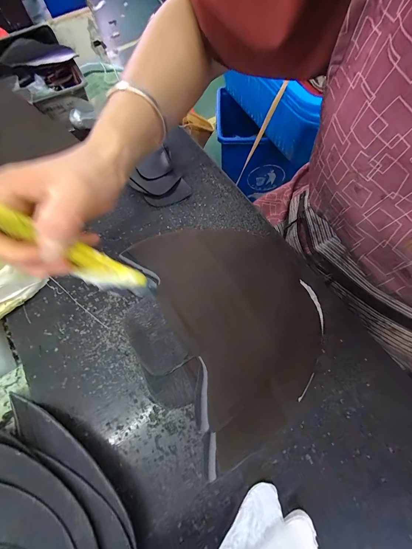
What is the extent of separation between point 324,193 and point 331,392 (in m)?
0.19

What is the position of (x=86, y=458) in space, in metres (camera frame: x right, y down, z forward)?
(-0.094, 0.144, 0.195)

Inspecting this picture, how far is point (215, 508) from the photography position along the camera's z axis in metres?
0.20

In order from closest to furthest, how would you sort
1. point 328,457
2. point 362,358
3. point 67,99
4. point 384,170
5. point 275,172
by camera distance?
point 384,170
point 328,457
point 362,358
point 67,99
point 275,172

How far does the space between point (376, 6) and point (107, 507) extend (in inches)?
15.00

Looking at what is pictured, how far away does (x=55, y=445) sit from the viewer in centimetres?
20.3

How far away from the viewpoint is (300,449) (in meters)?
0.21

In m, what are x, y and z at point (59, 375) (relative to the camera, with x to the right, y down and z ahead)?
(-0.139, 0.095, 0.236)

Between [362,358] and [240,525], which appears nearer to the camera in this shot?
[240,525]

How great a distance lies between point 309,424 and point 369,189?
0.20 m

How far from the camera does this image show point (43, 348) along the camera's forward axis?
0.807ft

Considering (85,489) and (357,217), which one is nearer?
(85,489)

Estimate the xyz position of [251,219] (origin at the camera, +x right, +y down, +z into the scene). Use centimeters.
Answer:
(5.5, -6.7, 30.2)

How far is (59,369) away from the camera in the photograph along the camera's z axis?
0.24 metres

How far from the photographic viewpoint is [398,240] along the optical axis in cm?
20.7

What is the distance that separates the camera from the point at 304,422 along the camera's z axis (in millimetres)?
218

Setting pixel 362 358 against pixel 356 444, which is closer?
pixel 356 444

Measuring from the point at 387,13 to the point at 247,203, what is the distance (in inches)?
7.27

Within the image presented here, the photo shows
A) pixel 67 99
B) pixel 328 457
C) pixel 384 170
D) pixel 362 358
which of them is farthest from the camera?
pixel 67 99

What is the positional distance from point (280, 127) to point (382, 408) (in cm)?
64.6

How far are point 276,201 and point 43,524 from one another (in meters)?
0.48

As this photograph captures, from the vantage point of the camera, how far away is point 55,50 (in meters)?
0.37

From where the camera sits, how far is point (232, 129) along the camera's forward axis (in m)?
1.02
